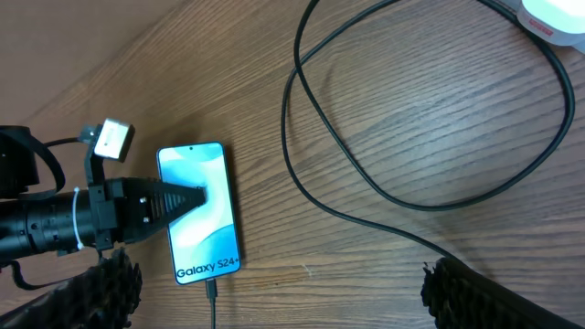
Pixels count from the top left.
How far into the scene is the spot at pixel <188, 61>, counting from the camera? (Unit: m) 0.418
please estimate depth for the spot at pixel <336, 157>
(Unit: m) 0.313
Estimate, in the real 3D scene, the distance from the spot at pixel <111, 196> to the spot at pixel <216, 226>. (Unit: m) 0.118
Is the spot at pixel <486, 141> nearer than 0.38 meters to the camera or not? yes
In the actual world, the spot at pixel <188, 61> is how far from the spot at pixel <314, 238>? (Unit: m) 0.298
I'd like the distance from the camera to the spot at pixel <216, 226>. (Unit: m) 0.353
Find the distance between the spot at pixel <291, 216> and the spot at pixel <486, 141>. (Unit: m) 0.204
